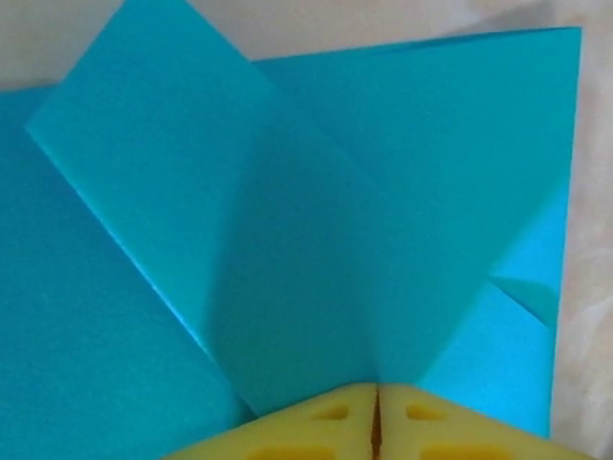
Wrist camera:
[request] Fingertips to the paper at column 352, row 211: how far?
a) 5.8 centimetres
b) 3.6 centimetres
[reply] b
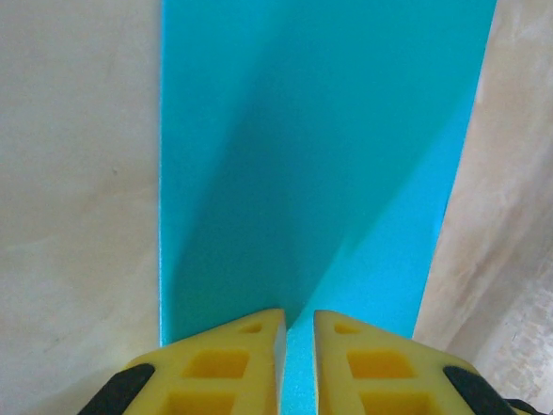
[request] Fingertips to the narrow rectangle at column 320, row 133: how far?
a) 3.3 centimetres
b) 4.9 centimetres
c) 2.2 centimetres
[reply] b
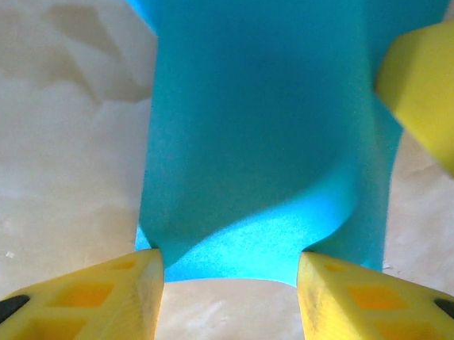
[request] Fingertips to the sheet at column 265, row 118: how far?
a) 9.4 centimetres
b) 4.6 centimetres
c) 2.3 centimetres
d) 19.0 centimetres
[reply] b
